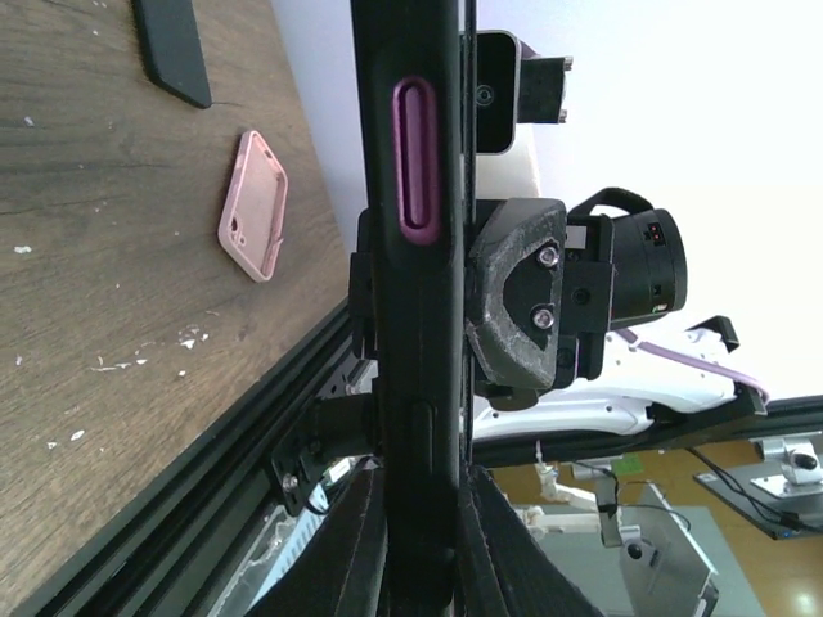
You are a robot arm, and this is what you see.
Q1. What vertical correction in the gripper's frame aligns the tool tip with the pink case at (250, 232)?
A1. down by 62 millimeters

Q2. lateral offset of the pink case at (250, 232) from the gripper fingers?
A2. left by 162 millimeters

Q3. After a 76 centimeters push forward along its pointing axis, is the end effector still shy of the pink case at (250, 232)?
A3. no

